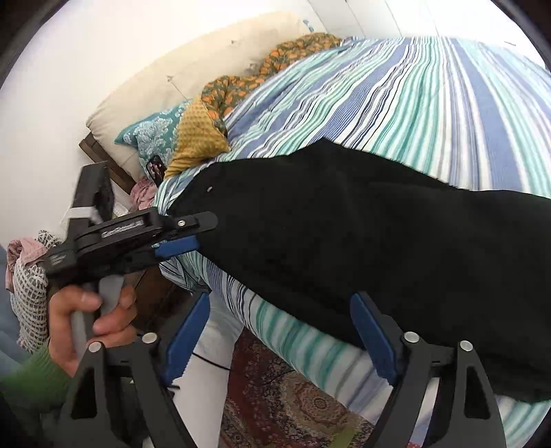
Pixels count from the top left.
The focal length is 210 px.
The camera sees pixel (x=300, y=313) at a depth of sixteen centimetres.
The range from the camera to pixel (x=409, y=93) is thirty-one centimetres.
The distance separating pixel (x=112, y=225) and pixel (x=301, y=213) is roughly nineteen centimetres.
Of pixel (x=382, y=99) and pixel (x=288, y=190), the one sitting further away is pixel (x=382, y=99).
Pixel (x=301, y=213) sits twenty-four centimetres from the camera.
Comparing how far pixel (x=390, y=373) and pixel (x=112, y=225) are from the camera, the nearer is pixel (x=390, y=373).
